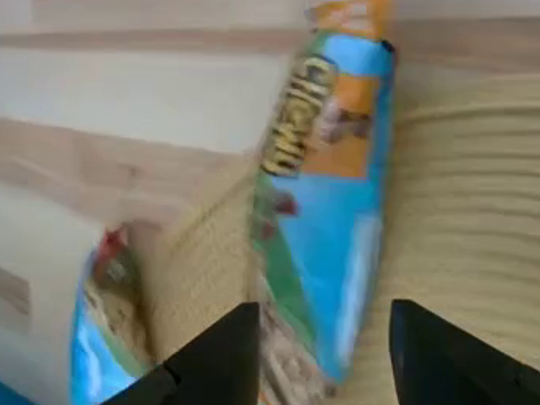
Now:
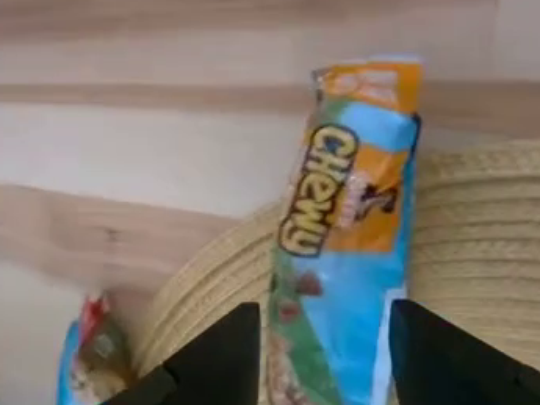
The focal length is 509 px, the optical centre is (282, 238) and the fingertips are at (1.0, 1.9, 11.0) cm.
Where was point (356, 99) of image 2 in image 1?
[338, 31]
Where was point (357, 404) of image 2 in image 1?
[326, 321]
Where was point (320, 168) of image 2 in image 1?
[301, 94]
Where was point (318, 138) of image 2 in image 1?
[302, 68]
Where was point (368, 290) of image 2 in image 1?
[340, 211]
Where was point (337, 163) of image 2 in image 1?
[317, 91]
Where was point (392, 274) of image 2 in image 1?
[363, 198]
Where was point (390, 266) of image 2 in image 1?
[362, 190]
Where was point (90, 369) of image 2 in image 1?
[101, 289]
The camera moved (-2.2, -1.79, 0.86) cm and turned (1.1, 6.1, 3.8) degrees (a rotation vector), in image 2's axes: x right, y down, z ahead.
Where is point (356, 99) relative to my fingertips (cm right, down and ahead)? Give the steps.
In image 1: (338, 31)
Lens distortion: small
Corrected for the turn = (338, 31) rotated by (-1.1, -6.1, -3.8) degrees = (270, 42)
Parallax in x = 270 − 356 = -86 px
Pixels from centre = 270 − 282 = -12 px
Depth = (focal length × move right − pixels from centre × move ahead) ÷ parallax = (509 × (-2.2) − (-12) × 0.86) ÷ (-86) = (-1119.8 − (-10.32)) ÷ (-86) = -1109.48 ÷ (-86) = 12.9 cm
Right of the camera = (x − centre x) × depth ÷ focal length = (356 − 282) × 12.9 ÷ 509 = 1.9 cm
Down from the camera = (y − centre y) × depth ÷ focal length = (99 − 238) × 12.9 ÷ 509 = -3.5 cm
From the fingertips = (right, down, depth) − fingertips = (1.9, -3.5, 12.9) − (1.0, 1.9, 11.0) = (0.9, -5.4, 1.9) cm
Between the fingers? no
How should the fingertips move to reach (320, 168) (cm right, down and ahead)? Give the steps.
In image 1: (301, 94)
Lens distortion: small
Corrected for the turn = (301, 94) rotated by (-1.1, -6.1, -3.8) degrees = (238, 105)
Parallax in x = 238 − 320 = -82 px
Pixels from centre = 238 − 282 = -44 px
Depth = (focal length × move right − pixels from centre × move ahead) ÷ parallax = (509 × (-2.2) − (-44) × 0.86) ÷ (-82) = (-1119.8 − (-37.84)) ÷ (-82) = -1081.96 ÷ (-82) = 13.2 cm
Right of the camera = (x − centre x) × depth ÷ focal length = (320 − 282) × 13.2 ÷ 509 = 1.0 cm
Down from the camera = (y − centre y) × depth ÷ focal length = (168 − 238) × 13.2 ÷ 509 = -1.8 cm
From the fingertips = (right, down, depth) − fingertips = (1.0, -1.8, 13.2) − (1.0, 1.9, 11.0) = (0.0, -3.7, 2.2) cm
Between the fingers? no
